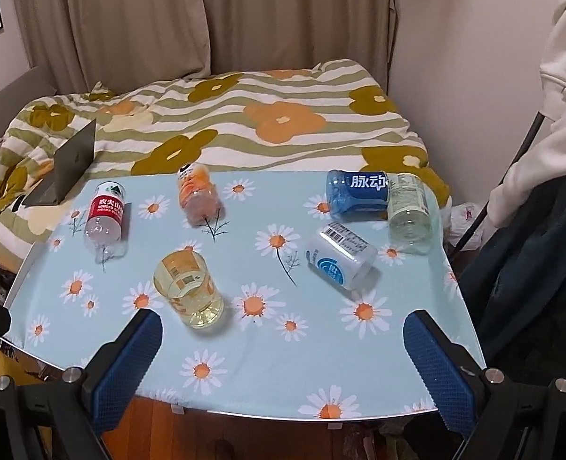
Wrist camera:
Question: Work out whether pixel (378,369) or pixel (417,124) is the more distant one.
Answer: Pixel (417,124)

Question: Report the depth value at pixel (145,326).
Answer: 98 mm

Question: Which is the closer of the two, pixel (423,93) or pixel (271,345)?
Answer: Pixel (271,345)

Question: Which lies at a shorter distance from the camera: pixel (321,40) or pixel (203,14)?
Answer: Pixel (203,14)

